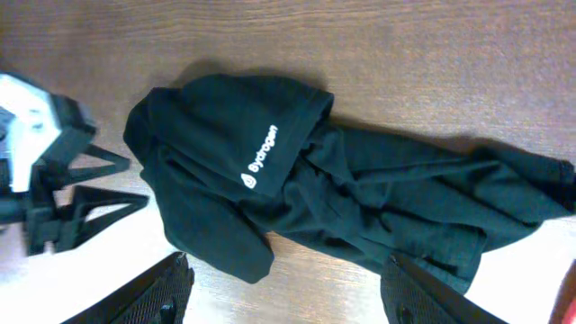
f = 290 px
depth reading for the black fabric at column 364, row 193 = 298 millimetres
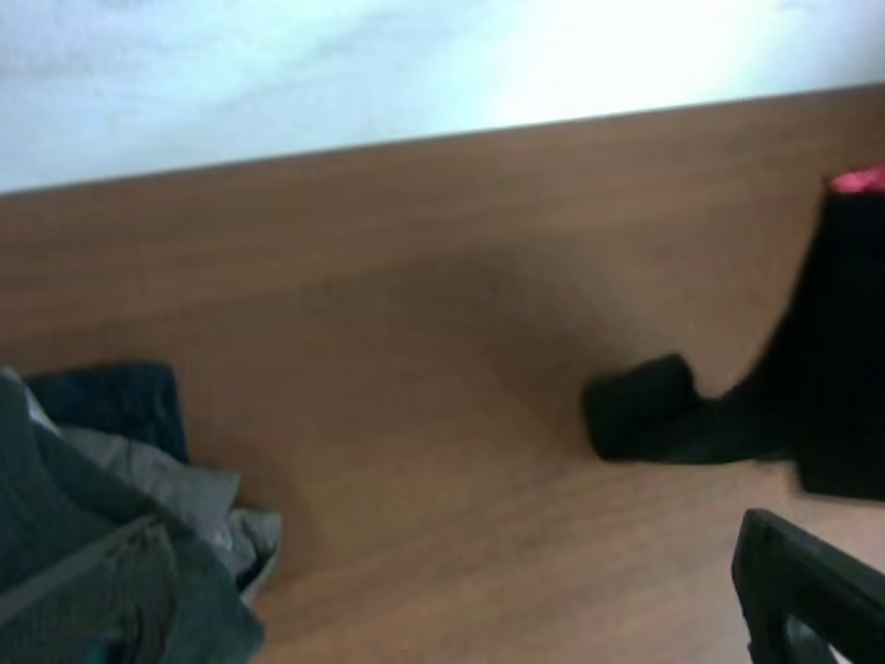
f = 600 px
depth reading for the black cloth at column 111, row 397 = 442 millimetres
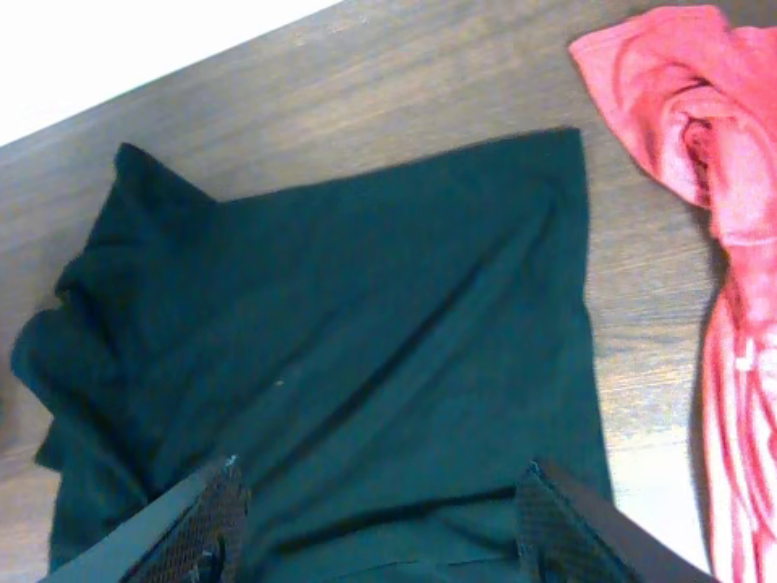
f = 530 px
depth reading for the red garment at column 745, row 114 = 376 millimetres
